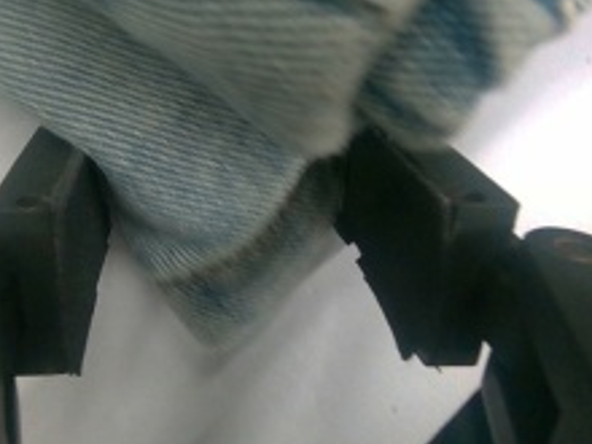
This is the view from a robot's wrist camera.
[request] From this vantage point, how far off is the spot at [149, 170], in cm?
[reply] 7.9 centimetres
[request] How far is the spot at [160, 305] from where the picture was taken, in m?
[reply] 0.109 metres
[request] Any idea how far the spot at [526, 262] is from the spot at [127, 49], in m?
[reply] 0.060 metres
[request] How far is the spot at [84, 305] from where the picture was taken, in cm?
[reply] 7.9 centimetres
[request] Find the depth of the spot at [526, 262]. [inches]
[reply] 2.9 inches
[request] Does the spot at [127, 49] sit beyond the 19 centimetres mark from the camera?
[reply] no
